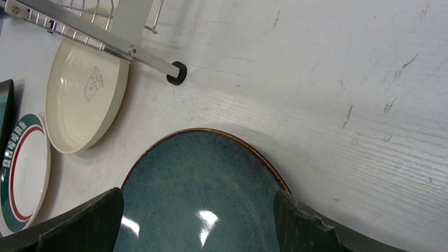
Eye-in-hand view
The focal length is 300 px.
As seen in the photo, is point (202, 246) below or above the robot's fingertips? Below.
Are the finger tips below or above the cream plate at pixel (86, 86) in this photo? Below.
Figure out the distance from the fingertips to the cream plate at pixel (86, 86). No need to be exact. About 35 centimetres.
